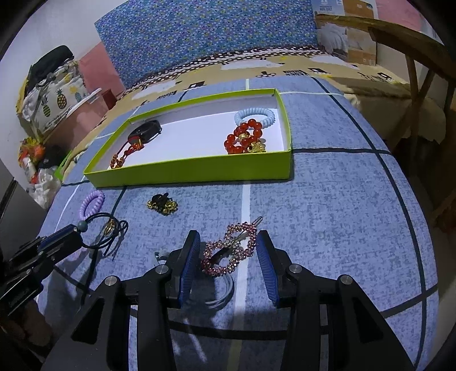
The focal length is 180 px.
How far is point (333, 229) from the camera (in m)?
0.11
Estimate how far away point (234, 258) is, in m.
0.12
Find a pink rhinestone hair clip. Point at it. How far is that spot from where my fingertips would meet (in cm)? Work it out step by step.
Where the fingertips would meet: at (228, 240), depth ≈ 12.9 cm
Pink rhinestone hair clip: at (232, 251), depth ≈ 12.3 cm
Ahead = object depth - fingertip depth = 12.3 - 12.9 = -0.6 cm
Right of the fingertips ≈ 0.3 cm
Down from the fingertips ≈ 0.7 cm
Total distance = sqrt(ahead^2 + right^2 + down^2) = sqrt((-0.6)^2 + 0.3^2 + 0.7^2) = 1.0 cm
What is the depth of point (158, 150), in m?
0.23
